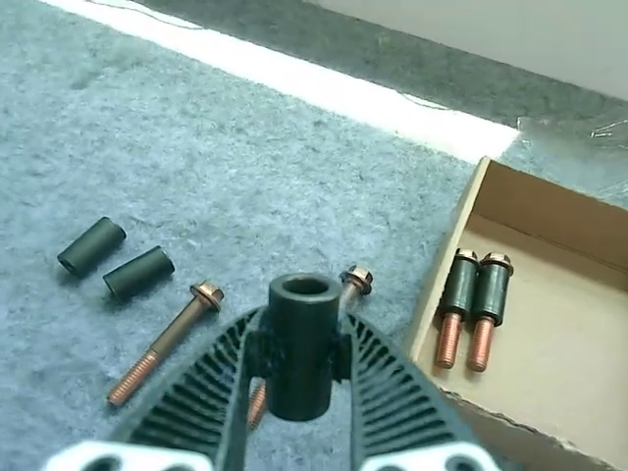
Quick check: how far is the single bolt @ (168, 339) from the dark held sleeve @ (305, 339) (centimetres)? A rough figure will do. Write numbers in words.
Fifteen centimetres
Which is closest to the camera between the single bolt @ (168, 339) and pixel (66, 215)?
The single bolt @ (168, 339)
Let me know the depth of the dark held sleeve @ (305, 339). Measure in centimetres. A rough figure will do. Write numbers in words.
Eleven centimetres
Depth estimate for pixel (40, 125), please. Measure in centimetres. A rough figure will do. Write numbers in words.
Thirty-two centimetres
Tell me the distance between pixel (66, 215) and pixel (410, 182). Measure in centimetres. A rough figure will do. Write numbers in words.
Twenty-three centimetres
